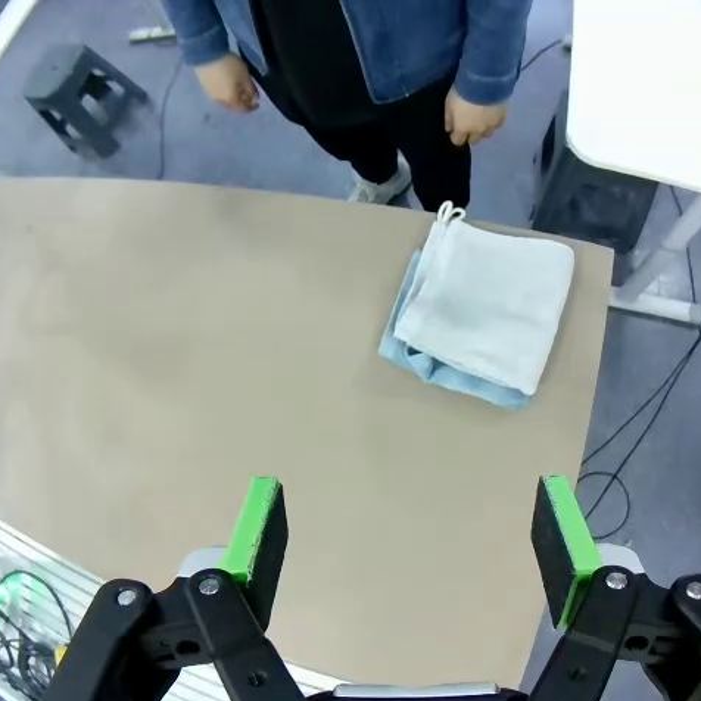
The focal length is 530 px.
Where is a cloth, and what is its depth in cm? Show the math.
Position in the image: (479, 308)
Edges: (450, 389), (504, 236)
Size in pixels = sqrt((504 - 450)**2 + (389 - 236)**2) = 162 px
Actual size ~ 19.7 cm
Depth = focal length * actual size / size in pixels = 530 * 19.7 / 162 = 64.5 cm
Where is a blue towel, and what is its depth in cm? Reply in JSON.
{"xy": [429, 368], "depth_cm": 60.6}
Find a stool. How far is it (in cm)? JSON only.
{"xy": [72, 74], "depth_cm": 151.6}
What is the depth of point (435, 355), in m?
0.600
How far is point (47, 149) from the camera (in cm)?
196.6
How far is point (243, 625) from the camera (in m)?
0.096
